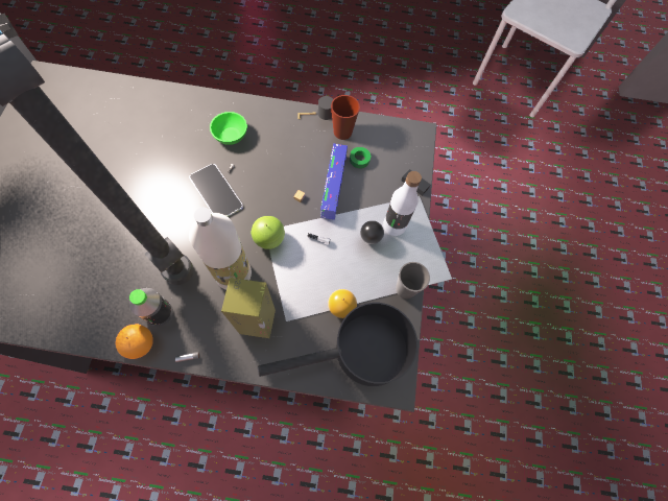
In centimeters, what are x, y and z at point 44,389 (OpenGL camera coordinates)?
(-121.4, -58.4, -178.5)

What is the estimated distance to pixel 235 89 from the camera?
95.89 inches

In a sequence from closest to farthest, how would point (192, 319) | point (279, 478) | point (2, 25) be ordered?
point (2, 25)
point (192, 319)
point (279, 478)

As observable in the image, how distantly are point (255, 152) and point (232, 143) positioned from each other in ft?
0.214

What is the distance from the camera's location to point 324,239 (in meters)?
1.061

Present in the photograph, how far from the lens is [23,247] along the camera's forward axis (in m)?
1.036

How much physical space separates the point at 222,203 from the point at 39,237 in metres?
0.451

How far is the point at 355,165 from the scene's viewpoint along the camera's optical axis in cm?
115.8

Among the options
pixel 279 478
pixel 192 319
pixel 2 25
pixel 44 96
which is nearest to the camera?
pixel 44 96

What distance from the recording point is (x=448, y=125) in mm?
2405

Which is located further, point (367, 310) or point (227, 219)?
point (367, 310)

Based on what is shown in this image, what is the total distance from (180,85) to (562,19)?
75.65 inches

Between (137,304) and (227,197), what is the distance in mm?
364

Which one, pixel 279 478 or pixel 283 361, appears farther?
pixel 279 478

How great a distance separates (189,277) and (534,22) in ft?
6.846

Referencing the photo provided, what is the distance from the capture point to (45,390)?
70.22 inches

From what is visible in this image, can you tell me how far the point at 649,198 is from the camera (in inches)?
89.77

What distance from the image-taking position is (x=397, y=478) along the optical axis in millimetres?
1718

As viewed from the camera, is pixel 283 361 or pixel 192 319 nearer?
pixel 283 361

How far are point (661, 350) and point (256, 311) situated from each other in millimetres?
2063

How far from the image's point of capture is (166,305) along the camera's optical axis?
0.948m

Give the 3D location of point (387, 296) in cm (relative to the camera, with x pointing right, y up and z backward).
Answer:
(13.0, -11.2, -103.0)

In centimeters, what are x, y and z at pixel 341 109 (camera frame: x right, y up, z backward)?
(2.1, 38.6, -116.3)
